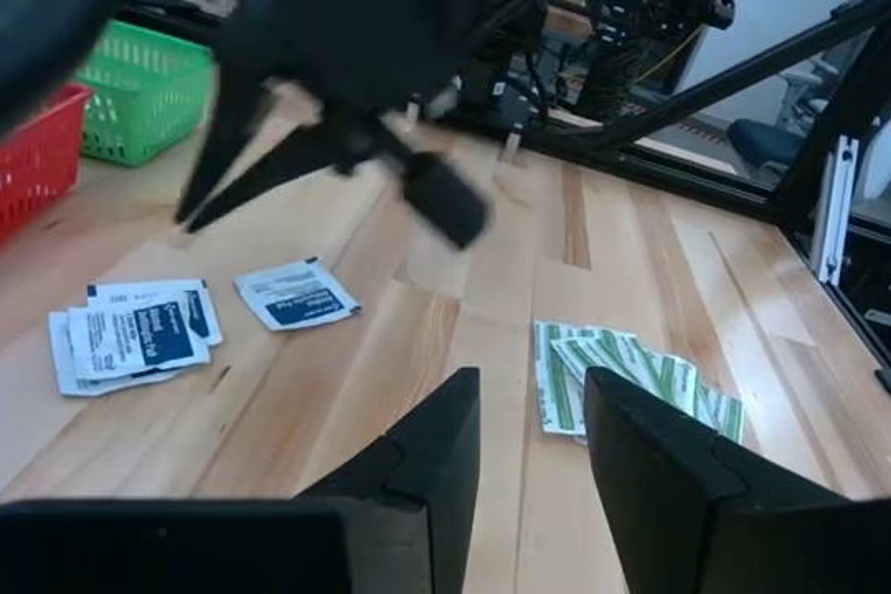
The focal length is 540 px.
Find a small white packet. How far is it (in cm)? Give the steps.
Location: (294, 296)
Edge pixels: (249, 308), (339, 285)
Size in pixels = √((339 − 249)² + (308 − 285)²) = 93 px
Physical size ≈ 4.8 cm
Depth = focal length × physical size / size in pixels = 540 × 4.8 / 93 = 27.9 cm
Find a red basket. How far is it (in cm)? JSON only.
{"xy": [15, 182], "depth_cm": 25.2}
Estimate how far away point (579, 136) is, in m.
0.566
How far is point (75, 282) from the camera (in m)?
0.251
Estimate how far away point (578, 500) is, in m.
0.229
